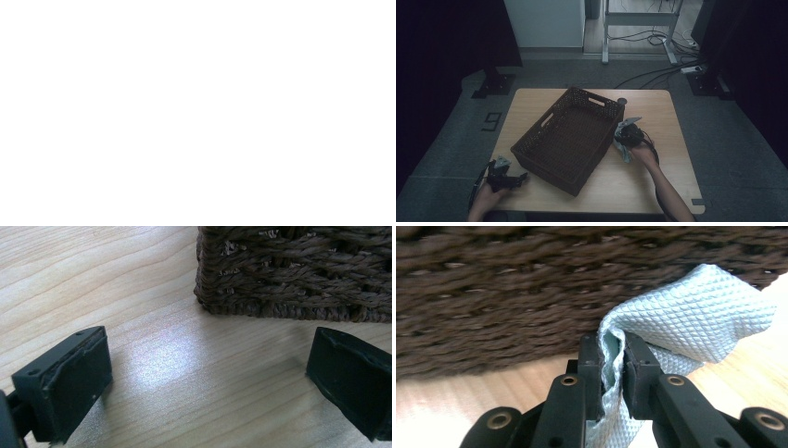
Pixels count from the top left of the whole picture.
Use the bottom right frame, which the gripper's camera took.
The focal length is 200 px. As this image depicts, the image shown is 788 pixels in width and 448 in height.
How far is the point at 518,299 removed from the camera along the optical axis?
0.083 metres

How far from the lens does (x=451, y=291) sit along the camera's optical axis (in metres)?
0.072

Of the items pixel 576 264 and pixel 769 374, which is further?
pixel 769 374

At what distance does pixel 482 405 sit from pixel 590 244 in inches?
4.69

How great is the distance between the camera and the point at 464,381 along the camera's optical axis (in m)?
0.134

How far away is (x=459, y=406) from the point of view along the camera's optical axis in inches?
5.03

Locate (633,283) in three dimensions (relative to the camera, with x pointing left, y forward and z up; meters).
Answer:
(-0.019, 0.091, 0.024)

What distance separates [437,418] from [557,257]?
12.8 cm

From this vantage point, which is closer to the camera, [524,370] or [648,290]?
[648,290]

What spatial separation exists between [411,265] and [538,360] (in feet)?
0.297

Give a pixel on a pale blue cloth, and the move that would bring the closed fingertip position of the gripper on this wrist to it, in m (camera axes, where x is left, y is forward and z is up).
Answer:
(693, 323), offset (-0.033, -0.031, 0.012)

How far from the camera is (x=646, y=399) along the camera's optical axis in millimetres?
77

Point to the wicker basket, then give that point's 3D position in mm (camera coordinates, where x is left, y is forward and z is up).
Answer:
(511, 295), at (32, 80, 16)

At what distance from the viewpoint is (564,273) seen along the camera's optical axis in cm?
7.6

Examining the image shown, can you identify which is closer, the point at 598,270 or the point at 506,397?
the point at 598,270

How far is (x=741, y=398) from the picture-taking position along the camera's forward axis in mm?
134

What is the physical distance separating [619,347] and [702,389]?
0.084m

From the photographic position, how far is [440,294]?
0.236 ft

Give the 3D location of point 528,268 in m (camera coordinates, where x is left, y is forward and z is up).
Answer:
(0.022, 0.071, 0.024)
